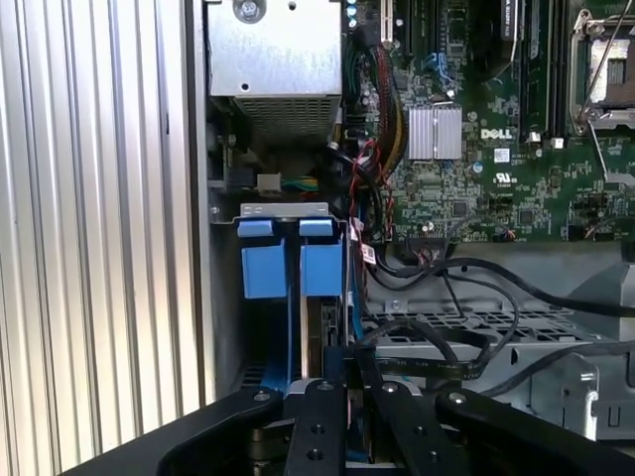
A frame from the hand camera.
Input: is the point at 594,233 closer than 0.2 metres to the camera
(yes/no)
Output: No
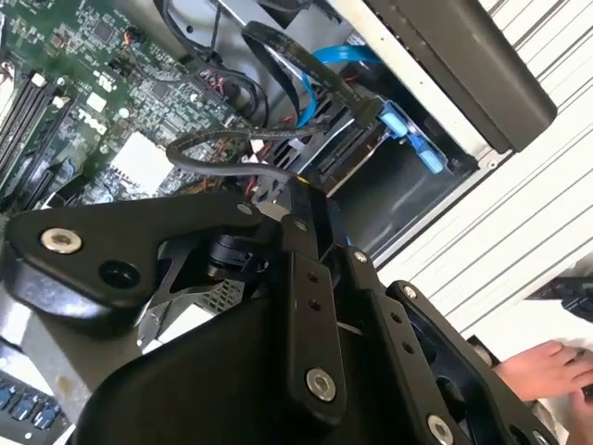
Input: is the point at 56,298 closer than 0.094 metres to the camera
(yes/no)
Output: Yes
